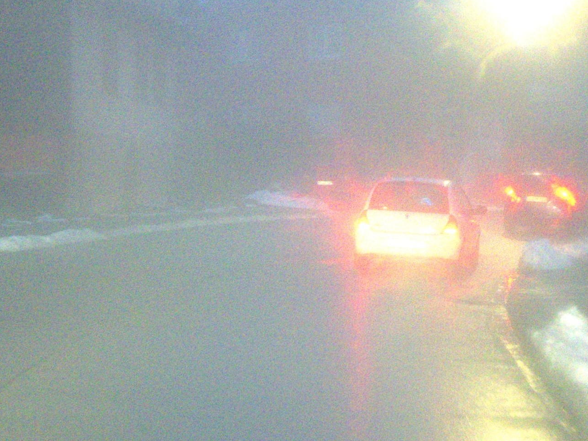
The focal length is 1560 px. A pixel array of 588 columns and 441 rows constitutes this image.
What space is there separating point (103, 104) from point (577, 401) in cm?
2370

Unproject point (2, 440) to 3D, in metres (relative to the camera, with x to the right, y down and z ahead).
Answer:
(-1.55, 1.16, 8.27)

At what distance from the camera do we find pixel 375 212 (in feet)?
73.5

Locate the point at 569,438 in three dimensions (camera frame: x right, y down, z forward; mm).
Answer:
(1595, 1252, 9138)

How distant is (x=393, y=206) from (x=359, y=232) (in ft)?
1.99

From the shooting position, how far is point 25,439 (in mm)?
8470

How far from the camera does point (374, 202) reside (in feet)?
73.4

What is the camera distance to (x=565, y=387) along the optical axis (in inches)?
446

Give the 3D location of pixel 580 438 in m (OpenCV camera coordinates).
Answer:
(1.67, 1.26, 9.19)

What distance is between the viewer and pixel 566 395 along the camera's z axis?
10.9 meters

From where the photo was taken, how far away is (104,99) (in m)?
33.4

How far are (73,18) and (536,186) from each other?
37.3ft

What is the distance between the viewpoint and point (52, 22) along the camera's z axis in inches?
1269

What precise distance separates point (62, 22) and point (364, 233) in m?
12.3

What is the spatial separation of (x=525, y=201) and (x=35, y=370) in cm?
2651

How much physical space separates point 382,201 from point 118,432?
45.8 feet

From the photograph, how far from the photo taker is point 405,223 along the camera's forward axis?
874 inches

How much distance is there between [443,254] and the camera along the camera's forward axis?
22.1 metres
